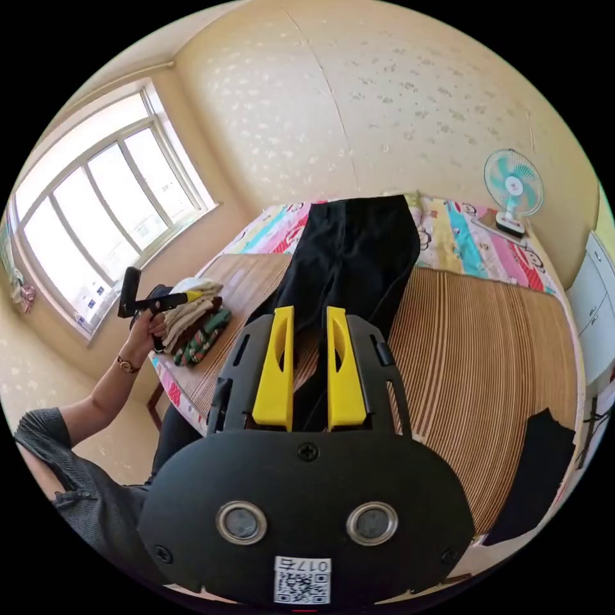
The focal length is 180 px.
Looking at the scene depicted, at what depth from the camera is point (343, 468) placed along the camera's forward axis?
0.04 meters

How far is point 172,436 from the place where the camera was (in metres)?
0.40

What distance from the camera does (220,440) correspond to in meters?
0.04

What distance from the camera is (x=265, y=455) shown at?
0.139 feet

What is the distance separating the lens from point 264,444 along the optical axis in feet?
0.15

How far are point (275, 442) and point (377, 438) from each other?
32 mm

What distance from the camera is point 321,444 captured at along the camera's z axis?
0.05 metres

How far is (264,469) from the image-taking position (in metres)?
0.04

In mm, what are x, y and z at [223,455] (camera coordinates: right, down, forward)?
(-25, 42, 40)

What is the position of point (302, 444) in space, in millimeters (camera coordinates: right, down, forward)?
(-2, 39, 46)

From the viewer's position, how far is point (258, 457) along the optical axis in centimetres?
4.2

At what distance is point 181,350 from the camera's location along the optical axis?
493 mm

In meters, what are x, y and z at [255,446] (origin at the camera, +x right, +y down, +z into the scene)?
(-0.016, 0.040, 0.044)
